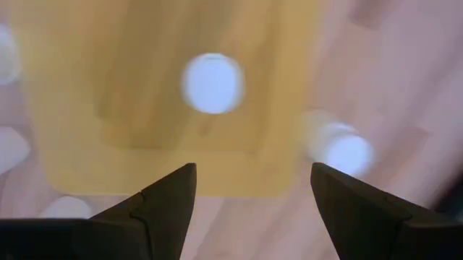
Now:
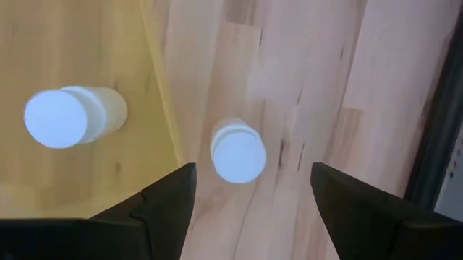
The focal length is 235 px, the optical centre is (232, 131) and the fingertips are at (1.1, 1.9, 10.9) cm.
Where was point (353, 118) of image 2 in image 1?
[416, 137]
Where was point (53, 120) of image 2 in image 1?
[207, 88]
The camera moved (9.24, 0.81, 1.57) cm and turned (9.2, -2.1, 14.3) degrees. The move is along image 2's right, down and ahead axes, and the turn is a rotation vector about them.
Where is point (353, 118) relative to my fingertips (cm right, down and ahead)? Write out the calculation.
In image 1: (416, 137)
Lens distortion: small
With the camera's turn undone = (416, 137) rotated by (-9.2, 2.1, -14.3) degrees = (431, 127)
Shift in x = 431 - 353 = 78 px
Pixels from centre = 431 - 232 = 199 px
Depth = (focal length × move right - pixels from centre × move ahead) / shift = (235 × 9.24 - 199 × 1.57) / 78 = (2171.4 - 312.43) / 78 = 1858.97 / 78 = 23.8 cm
Right of the camera = (x - centre x) × depth / focal length = (353 - 232) × 23.8 / 235 = 12.3 cm
Down from the camera = (y - centre y) × depth / focal length = (118 - 131) × 23.8 / 235 = -1.3 cm
Offset = (right, down, depth) - fingertips = (12.3, -1.3, 23.8) - (1.1, 1.9, 10.9) = (11.2, -3.2, 12.9) cm
Is that point where the fingertips would close? no
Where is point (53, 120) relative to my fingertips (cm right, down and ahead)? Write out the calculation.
In image 1: (207, 88)
Lens distortion: small
With the camera's turn undone = (207, 88) rotated by (-9.2, 2.1, -14.3) degrees = (211, 132)
Shift in x = 211 - 53 = 158 px
Pixels from centre = 211 - 232 = -21 px
Depth = (focal length × move right - pixels from centre × move ahead) / shift = (235 × 9.24 - (-21) × 1.57) / 158 = (2171.4 - (-32.97)) / 158 = 2204.37 / 158 = 14.0 cm
Right of the camera ≈ -10.9 cm
Down from the camera ≈ -0.7 cm
Offset = (right, down, depth) - fingertips = (-10.9, -0.7, 14.0) - (1.1, 1.9, 10.9) = (-12.0, -2.6, 3.1) cm
Is that point where the fingertips would close? no
